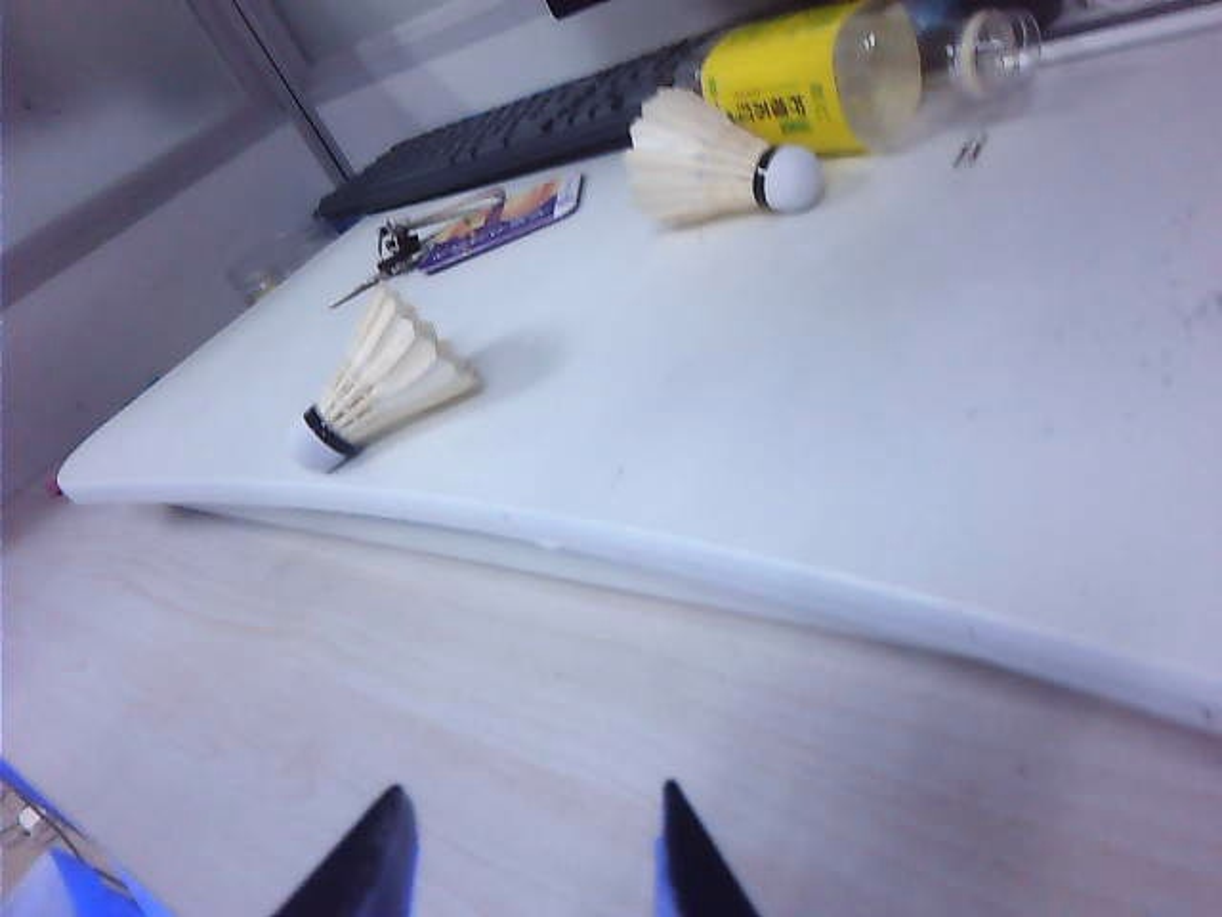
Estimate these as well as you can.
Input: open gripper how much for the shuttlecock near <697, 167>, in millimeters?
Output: 48
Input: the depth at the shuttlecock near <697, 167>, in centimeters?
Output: 39.1
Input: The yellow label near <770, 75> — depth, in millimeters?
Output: 397
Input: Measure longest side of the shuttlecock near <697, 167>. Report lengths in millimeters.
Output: 79
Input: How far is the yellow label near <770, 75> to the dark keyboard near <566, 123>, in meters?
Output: 0.225
